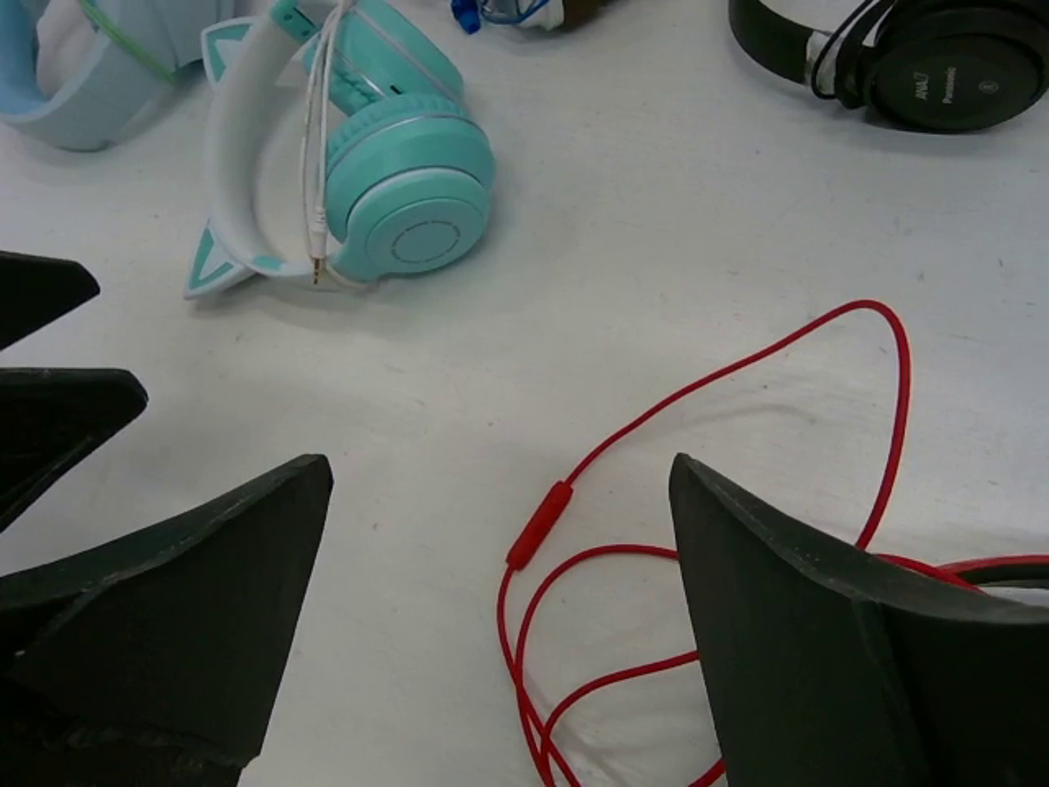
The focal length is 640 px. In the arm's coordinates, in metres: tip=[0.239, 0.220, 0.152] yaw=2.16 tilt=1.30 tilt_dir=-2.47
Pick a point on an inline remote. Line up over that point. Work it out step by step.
Inline remote: pixel (538, 525)
Going straight down, the gripper lands at: (600, 563)
Offset right in the picture ≈ -0.026 m
Offset up in the picture ≈ 0.016 m
Picture right, in the arm's axes = (cos(yaw), sin(yaw)) = (cos(2.16), sin(2.16)) = (-0.556, 0.831)
Picture up, in the arm's axes = (-sin(yaw), cos(yaw)) = (-0.831, -0.556)
Move = offset right * picture right + offset up * picture up = -0.026 * (-0.556, 0.831) + 0.016 * (-0.831, -0.556) = (0.001, -0.031) m
Target = tip + move = (0.239, 0.220) + (0.001, -0.031) = (0.240, 0.189) m
Distance to move = sqrt(0.001^2 + (-0.031)^2) = 0.031 m
Lined up before the move (within 0.02 m)? 0.031 >= 0.02, so no
